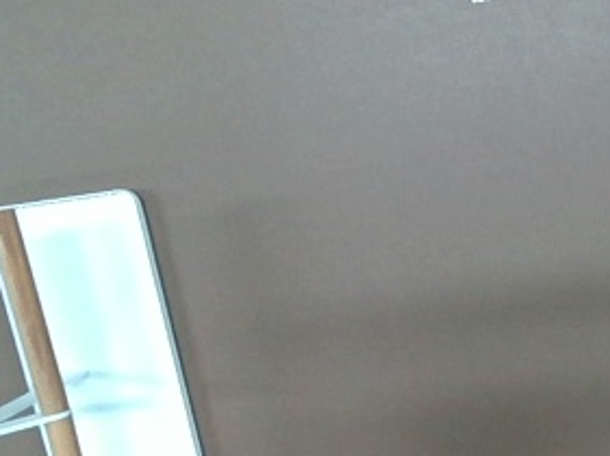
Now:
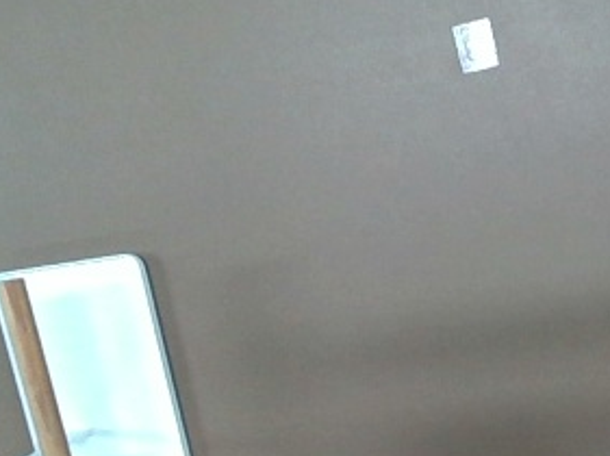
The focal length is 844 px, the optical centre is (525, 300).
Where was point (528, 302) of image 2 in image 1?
[537, 244]
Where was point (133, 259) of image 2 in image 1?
[129, 195]
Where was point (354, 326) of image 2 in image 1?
[357, 267]
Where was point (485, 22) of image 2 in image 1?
out of view
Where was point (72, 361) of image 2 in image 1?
[67, 301]
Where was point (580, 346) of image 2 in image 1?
[590, 290]
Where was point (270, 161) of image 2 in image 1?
[270, 94]
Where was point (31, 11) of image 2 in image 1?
out of view
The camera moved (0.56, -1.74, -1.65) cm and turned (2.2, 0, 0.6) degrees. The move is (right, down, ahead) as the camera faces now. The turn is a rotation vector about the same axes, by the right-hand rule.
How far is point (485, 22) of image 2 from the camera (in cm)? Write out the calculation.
Same point in image 1: out of view, so can't triangulate
Depth ≈ 53.6 cm
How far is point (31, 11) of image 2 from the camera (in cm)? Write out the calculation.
Same point in image 1: out of view, so can't triangulate
Depth ≈ 54.3 cm
